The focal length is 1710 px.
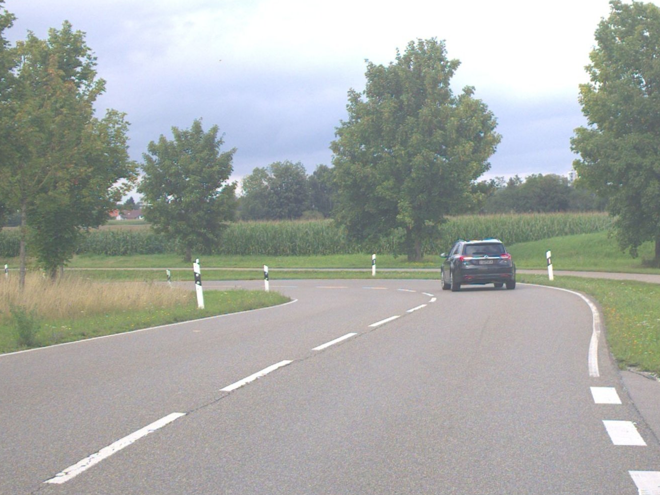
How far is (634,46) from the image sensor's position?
2685 inches

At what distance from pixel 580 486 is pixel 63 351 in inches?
472

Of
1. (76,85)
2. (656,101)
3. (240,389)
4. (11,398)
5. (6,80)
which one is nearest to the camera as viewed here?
(11,398)

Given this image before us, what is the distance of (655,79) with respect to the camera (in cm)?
6935

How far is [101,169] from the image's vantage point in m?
42.5

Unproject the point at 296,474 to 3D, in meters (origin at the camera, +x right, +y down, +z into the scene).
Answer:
(-0.21, 1.41, 10.73)

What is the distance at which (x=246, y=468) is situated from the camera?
35.6 feet

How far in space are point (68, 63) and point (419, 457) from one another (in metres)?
32.4

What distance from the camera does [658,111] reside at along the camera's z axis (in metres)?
66.0

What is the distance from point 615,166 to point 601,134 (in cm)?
156

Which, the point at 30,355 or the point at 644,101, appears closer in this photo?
the point at 30,355

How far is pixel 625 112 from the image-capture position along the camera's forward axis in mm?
68322

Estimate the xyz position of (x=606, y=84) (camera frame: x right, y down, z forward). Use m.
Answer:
(11.24, -6.59, 69.54)

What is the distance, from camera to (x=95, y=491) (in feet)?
32.4

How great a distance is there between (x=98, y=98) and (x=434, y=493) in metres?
39.0

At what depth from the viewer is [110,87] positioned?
4837 centimetres

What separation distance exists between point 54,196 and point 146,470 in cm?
3258

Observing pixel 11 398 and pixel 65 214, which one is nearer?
pixel 11 398

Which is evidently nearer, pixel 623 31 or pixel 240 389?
pixel 240 389

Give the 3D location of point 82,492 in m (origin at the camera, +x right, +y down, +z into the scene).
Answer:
(-1.41, 1.38, 9.78)

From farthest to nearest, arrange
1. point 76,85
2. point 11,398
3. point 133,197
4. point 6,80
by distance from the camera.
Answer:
point 133,197 > point 76,85 > point 6,80 > point 11,398

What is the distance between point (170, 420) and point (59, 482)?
11.1 feet

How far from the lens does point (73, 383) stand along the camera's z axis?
53.9 feet
